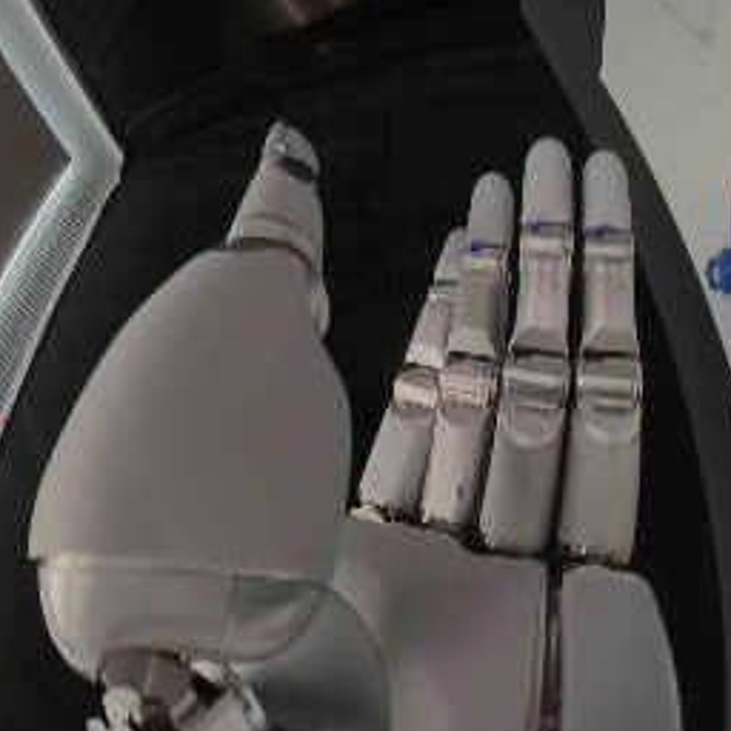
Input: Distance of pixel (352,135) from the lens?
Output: It's roughly 103.7 centimeters from the lens.
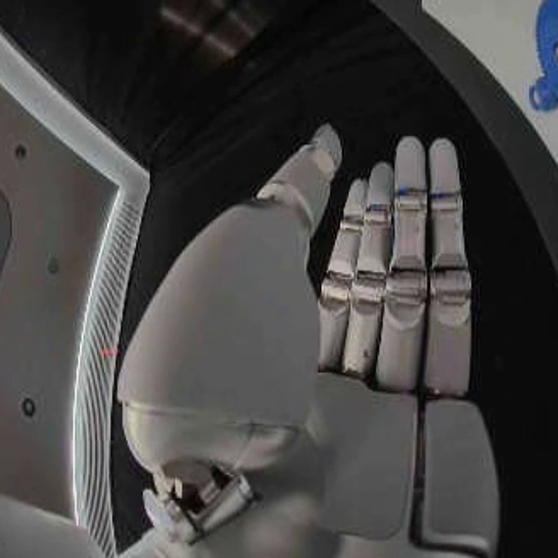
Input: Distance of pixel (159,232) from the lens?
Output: It's roughly 131.3 centimeters from the lens.
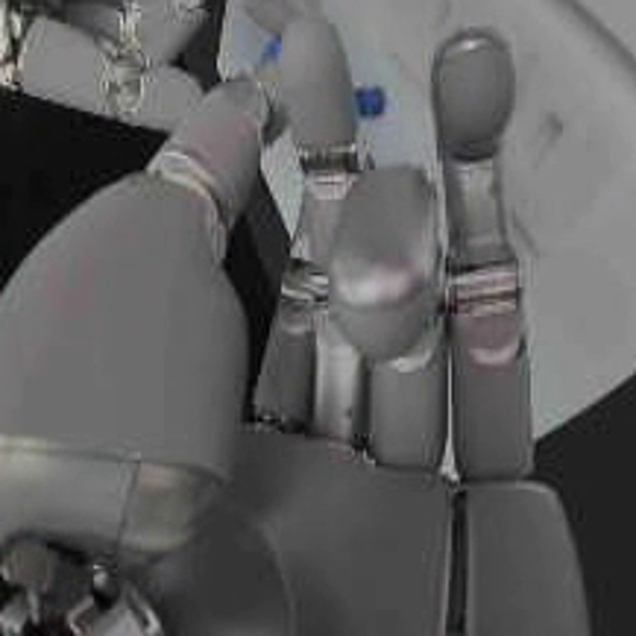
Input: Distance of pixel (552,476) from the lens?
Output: It's roughly 17.8 centimeters from the lens.
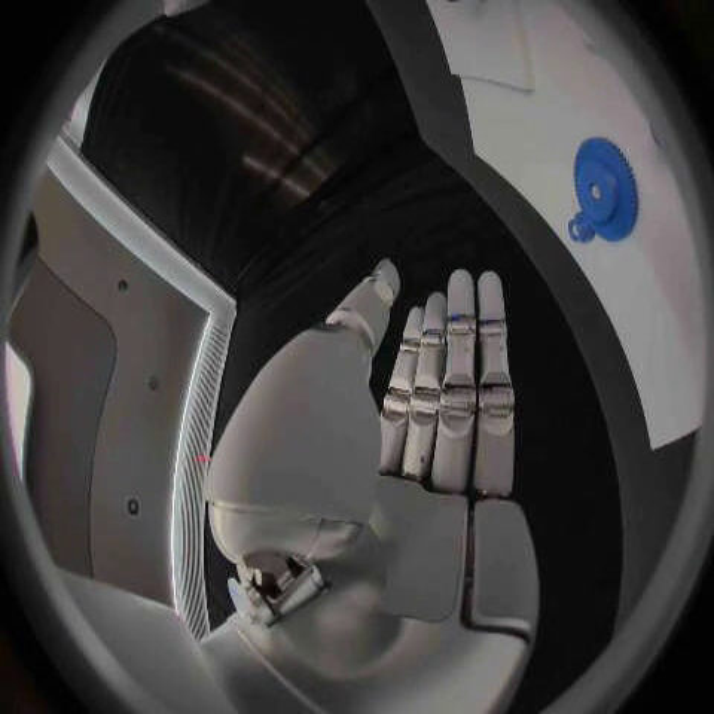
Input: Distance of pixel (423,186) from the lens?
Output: It's roughly 84.9 centimeters from the lens.
